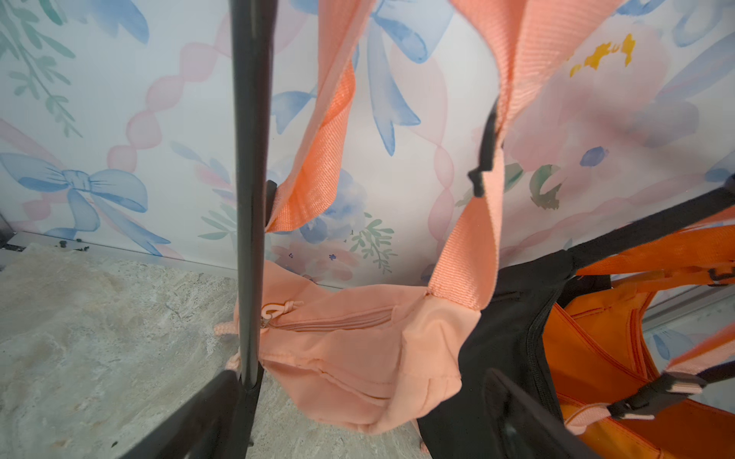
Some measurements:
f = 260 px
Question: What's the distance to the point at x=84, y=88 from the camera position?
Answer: Somewhere near 24.3 centimeters.

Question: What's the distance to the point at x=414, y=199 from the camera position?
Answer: Somewhere near 35.7 centimeters.

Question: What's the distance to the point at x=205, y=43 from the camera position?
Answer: Somewhere near 22.5 centimeters.

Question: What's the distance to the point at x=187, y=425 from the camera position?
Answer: Somewhere near 6.9 centimeters.

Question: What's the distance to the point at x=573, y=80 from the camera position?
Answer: Somewhere near 26.1 centimeters.

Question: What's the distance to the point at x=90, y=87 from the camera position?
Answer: Somewhere near 24.3 centimeters.

